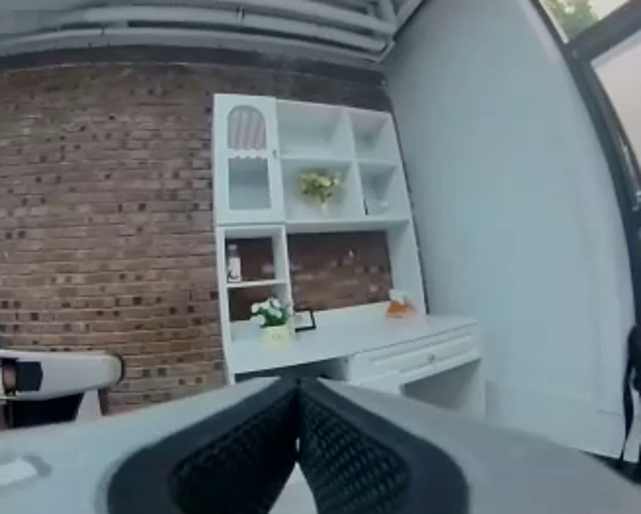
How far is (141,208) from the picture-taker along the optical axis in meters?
1.347

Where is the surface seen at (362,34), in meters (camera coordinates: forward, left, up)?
(1.695, -0.313, 1.515)

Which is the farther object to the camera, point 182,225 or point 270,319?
point 182,225

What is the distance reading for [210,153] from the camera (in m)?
1.514

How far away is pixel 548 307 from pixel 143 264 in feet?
6.261

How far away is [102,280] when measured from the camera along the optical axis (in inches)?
48.84

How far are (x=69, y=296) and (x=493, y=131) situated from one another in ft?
7.472

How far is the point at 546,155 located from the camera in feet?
3.595

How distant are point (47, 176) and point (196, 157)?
83.0 centimetres

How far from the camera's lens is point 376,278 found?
1812mm

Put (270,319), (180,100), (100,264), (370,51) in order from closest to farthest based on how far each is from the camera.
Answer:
(270,319) → (100,264) → (180,100) → (370,51)

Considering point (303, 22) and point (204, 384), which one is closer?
point (204, 384)

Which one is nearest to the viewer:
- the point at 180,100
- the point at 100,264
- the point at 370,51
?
the point at 100,264

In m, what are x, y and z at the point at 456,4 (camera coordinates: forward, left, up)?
(1.332, -0.849, 1.481)

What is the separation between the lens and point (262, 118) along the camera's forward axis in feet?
4.309

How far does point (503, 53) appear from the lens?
1171 mm

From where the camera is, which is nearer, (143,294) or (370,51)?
(143,294)

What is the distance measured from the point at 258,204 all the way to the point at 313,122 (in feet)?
2.157

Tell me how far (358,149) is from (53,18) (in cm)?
199.8

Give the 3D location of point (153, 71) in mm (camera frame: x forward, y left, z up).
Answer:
(1421, 1009, 1119)

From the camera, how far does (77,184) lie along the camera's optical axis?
1218 millimetres

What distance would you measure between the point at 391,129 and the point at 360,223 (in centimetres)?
61.0

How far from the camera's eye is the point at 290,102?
4.544 ft
